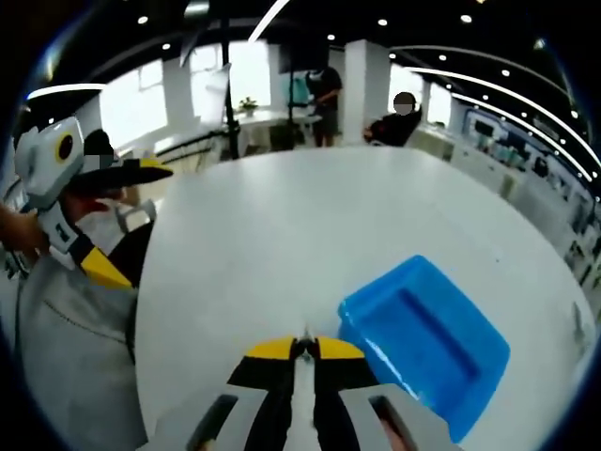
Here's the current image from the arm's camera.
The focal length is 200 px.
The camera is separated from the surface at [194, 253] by 28cm.
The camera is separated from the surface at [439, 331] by 17cm.
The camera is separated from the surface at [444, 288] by 17cm.
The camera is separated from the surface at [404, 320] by 19cm.
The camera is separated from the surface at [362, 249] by 29cm.
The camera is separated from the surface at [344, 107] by 337cm.
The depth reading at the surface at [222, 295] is 22cm.
